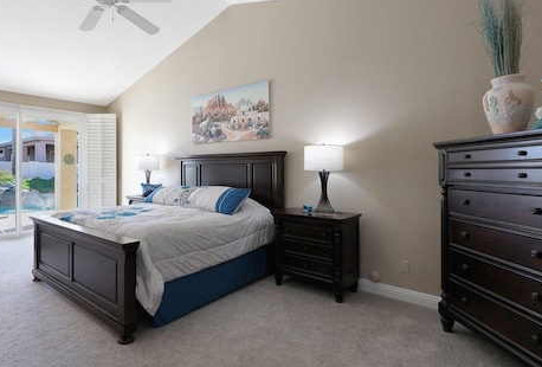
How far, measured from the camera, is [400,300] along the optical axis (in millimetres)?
3194

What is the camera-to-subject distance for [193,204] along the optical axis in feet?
12.3

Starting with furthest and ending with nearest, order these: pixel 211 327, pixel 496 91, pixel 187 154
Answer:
pixel 187 154 → pixel 211 327 → pixel 496 91

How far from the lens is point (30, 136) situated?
5166 millimetres

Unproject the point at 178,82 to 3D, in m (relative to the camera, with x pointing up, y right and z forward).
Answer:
(1.58, -1.46, 4.84)

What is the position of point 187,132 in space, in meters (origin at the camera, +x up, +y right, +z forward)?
(0.79, -1.28, 4.77)

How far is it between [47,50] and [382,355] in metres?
5.03

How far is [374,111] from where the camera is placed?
326 cm

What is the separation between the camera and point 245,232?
3261 mm

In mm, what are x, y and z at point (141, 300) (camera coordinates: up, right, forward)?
(-829, -933, 2250)

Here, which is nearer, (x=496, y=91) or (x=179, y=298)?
(x=496, y=91)

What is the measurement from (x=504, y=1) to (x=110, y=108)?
20.0ft

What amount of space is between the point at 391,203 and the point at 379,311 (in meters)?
0.97

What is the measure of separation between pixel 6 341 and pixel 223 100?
3.36m

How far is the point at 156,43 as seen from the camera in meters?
4.50

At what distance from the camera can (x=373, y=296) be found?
3.27 meters

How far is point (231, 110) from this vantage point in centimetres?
424

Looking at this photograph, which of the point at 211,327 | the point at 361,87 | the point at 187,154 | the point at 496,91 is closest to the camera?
the point at 496,91

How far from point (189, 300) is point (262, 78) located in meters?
2.67

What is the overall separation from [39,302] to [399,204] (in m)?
3.36

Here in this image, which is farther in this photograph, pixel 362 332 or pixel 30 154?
pixel 30 154

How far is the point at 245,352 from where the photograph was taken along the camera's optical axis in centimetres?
215
